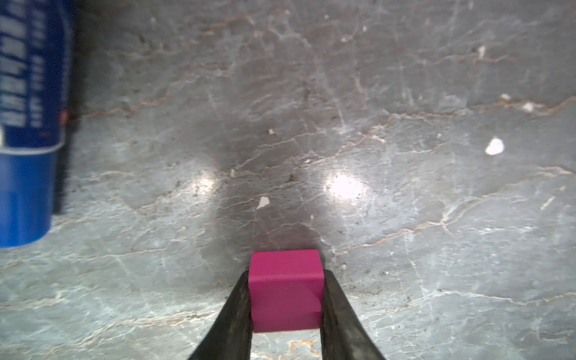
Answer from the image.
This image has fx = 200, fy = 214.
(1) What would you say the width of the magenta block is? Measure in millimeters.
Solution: 30 mm
